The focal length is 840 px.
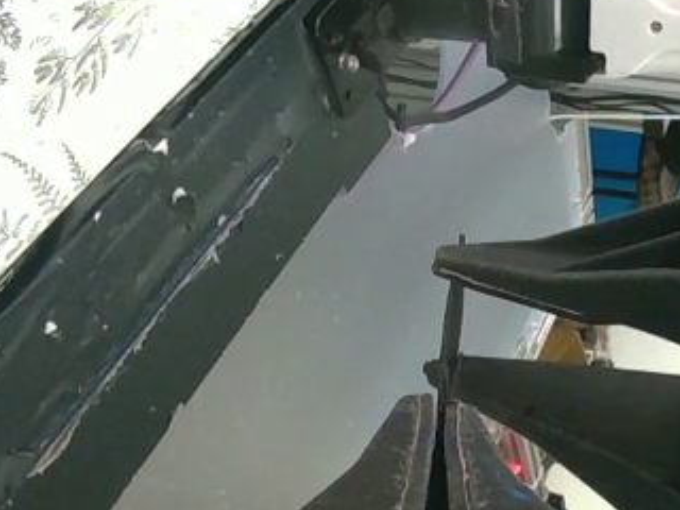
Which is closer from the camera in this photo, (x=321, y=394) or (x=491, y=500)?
(x=491, y=500)

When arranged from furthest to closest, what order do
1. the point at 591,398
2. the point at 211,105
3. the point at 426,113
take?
the point at 426,113 > the point at 211,105 > the point at 591,398

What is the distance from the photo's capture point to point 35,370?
370 millimetres

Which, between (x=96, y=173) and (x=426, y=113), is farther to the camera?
(x=426, y=113)

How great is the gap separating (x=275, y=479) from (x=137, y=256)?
0.197 m

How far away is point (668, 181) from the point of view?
1.858m

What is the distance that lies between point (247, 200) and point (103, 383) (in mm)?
126

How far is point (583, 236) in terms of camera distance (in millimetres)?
222

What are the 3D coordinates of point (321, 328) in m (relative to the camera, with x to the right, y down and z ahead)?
(-0.011, 0.049, 0.552)

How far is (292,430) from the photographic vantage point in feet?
1.777

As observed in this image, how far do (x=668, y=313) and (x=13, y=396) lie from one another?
0.935ft

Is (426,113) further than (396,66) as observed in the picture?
Yes

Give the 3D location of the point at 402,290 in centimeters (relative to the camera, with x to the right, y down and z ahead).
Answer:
(4.9, 2.7, 64.0)

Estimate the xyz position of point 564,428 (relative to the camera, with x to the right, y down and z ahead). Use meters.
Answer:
(0.054, 0.042, 0.196)

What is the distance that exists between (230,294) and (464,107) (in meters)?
0.284

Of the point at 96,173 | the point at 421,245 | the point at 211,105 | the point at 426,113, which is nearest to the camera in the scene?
the point at 96,173

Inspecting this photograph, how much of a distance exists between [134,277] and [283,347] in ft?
0.441

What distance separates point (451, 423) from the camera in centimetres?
12.3

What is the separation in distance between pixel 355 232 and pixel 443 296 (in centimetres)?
16.6

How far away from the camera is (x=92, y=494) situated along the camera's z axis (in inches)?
15.87

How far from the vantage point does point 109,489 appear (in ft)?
1.352

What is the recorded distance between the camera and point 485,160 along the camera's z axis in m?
0.732

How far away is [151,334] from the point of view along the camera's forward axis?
1.374ft
